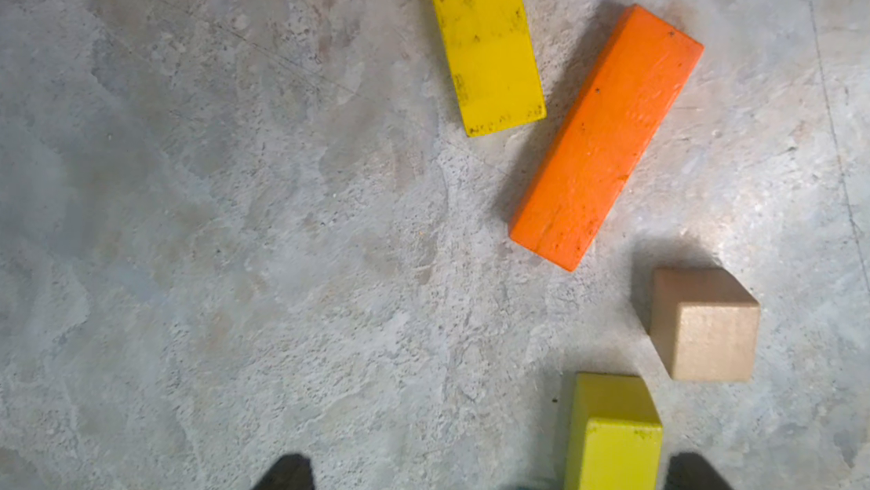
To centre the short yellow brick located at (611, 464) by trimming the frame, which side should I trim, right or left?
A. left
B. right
A. left
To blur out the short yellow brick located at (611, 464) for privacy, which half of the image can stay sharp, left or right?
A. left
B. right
A. left
